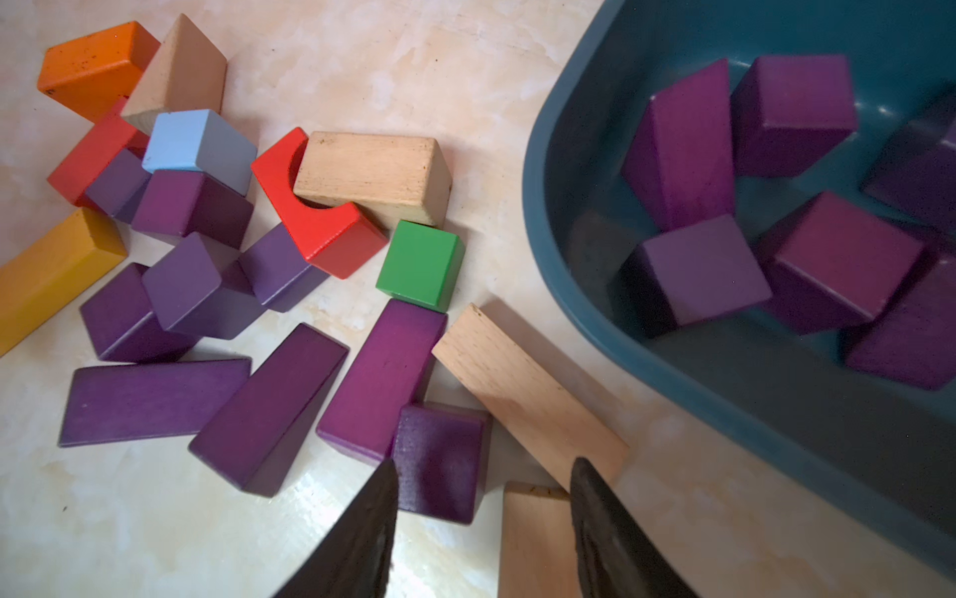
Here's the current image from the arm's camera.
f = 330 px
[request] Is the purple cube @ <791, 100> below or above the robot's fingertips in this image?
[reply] The purple cube @ <791, 100> appears above the robot's fingertips in the image.
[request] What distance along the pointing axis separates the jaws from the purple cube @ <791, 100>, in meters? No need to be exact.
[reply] Roughly 0.07 meters.
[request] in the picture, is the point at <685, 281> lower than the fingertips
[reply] No.
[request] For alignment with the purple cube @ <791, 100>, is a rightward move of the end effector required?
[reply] yes
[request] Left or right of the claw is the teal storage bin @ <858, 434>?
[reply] I'd say right.
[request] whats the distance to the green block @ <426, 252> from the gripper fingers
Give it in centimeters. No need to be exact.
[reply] Something like 8 centimeters.
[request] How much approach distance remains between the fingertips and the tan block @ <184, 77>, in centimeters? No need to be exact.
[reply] Around 15 centimeters forward.
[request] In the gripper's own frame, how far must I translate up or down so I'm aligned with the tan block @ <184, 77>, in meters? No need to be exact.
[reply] The gripper should go 0.10 meters up.
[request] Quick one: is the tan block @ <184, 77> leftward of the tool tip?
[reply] yes
